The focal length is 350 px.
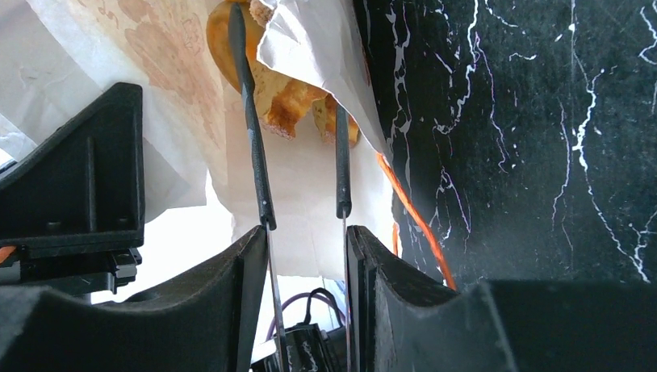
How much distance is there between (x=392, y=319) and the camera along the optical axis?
2.93 inches

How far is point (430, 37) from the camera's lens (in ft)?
0.637

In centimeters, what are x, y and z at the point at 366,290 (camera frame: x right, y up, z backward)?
(1.2, -3.3, -11.2)

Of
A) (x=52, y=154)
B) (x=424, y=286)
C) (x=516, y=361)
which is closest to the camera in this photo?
(x=516, y=361)

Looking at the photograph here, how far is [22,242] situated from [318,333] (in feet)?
1.043

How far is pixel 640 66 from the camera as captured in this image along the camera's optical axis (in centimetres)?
10.3

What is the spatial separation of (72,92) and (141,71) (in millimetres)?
36

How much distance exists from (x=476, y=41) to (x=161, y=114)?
0.558 feet

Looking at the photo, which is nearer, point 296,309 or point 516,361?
point 516,361

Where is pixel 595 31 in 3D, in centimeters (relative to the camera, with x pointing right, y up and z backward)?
(8.5, 4.9, -11.3)

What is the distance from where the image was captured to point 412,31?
210mm

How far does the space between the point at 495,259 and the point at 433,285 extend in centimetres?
12.1

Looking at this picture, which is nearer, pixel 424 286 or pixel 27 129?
pixel 424 286

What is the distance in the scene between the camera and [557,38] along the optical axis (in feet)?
0.410

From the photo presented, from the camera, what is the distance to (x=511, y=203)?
0.541 ft

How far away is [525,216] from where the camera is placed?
0.518 feet

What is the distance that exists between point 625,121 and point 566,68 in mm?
27

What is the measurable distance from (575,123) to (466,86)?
0.061 meters

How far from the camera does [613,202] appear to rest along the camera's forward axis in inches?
4.67

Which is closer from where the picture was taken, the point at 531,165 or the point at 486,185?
the point at 531,165

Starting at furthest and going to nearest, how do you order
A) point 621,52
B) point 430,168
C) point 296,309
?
point 296,309 → point 430,168 → point 621,52

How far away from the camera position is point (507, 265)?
0.178m

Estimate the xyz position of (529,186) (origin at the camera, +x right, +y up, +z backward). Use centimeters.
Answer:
(8.8, 0.0, -15.3)
